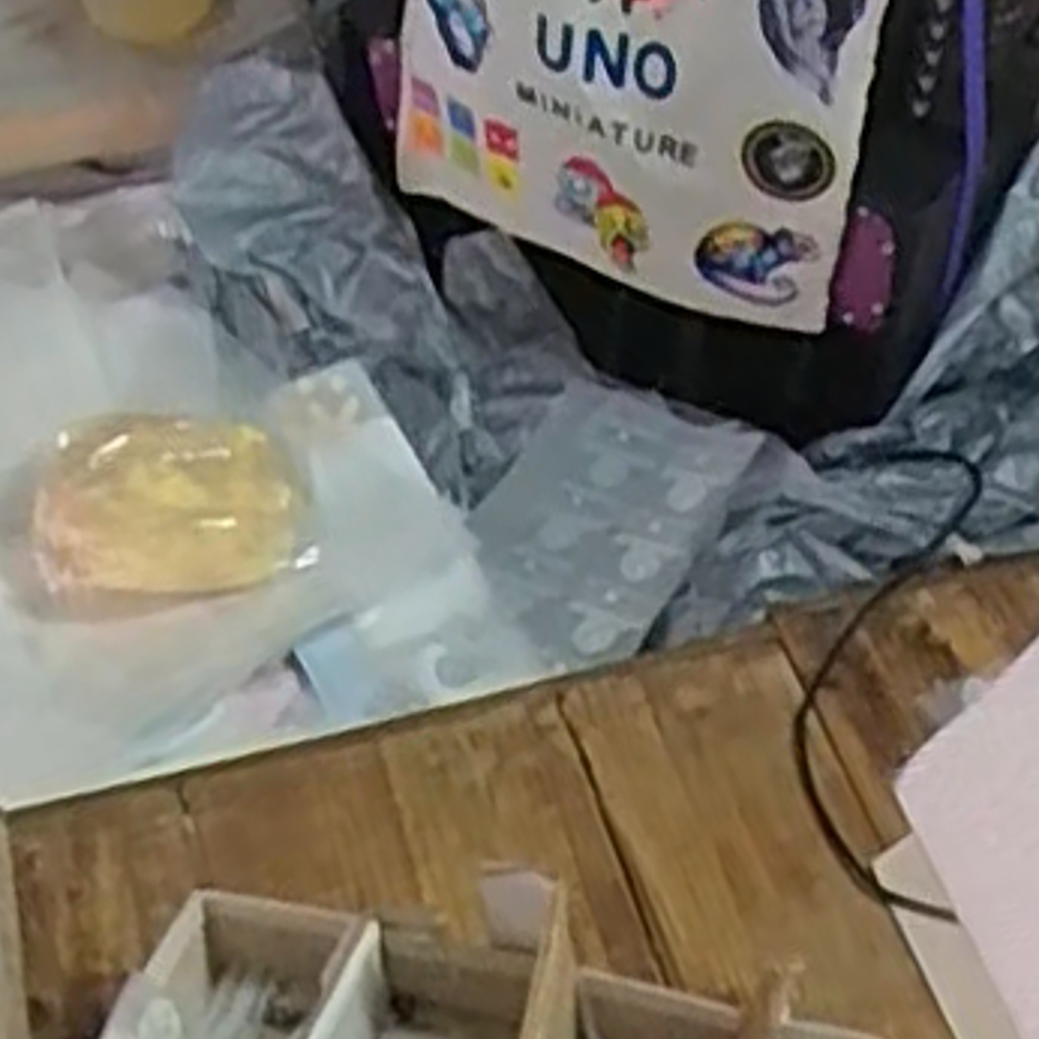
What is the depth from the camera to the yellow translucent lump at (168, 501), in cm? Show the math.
Edge pixels: (29, 516), (309, 516)
Real span parallel to the image plane ≈ 16.1 cm
Span in the image = 309 - 29 = 280 px
Focal length ≈ 1720 px
Distance from the camera = focal length × real span / span in the image = 1720 × 16.1 / 280 = 98.9 cm
